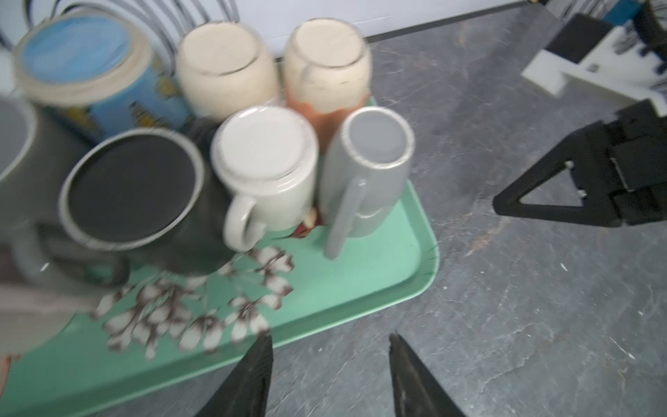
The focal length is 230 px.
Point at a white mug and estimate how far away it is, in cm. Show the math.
Position in the image: (265, 142)
Opposite edges: (223, 183), (315, 168)
Size in the image = sqrt((315 - 223)^2 + (183 - 168)^2) = 93 px
Actual size ≈ 7.0 cm
Depth = focal length * actual size / size in the image = 230 * 7.0 / 93 = 17.3 cm
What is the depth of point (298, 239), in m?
0.240
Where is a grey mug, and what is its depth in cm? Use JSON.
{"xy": [371, 149], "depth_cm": 16.4}
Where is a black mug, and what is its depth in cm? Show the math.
Position in the image: (142, 202)
Opposite edges: (136, 259), (173, 131)
Size in the image = sqrt((173 - 136)^2 + (259 - 131)^2) = 133 px
Actual size ≈ 8.1 cm
Depth = focal length * actual size / size in the image = 230 * 8.1 / 133 = 14.0 cm
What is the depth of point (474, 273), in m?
0.248
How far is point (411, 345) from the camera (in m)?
0.217
